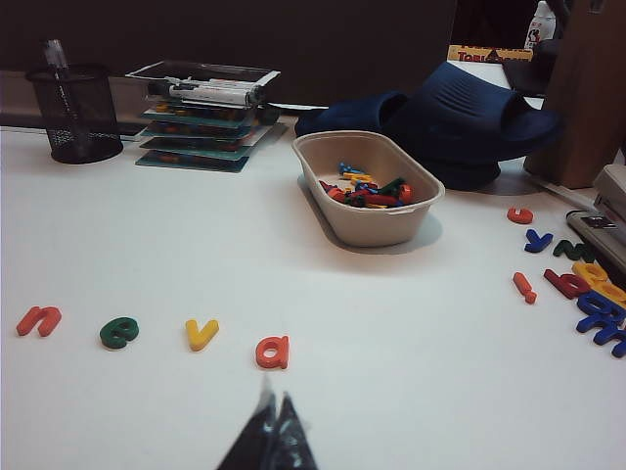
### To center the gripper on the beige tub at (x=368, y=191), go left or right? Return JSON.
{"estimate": "right"}

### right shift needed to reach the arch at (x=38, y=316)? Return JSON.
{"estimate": false}

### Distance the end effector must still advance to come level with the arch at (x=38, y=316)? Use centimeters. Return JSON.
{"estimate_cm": 17.1}

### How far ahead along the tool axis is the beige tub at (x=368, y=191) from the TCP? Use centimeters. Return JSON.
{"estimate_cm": 33.5}

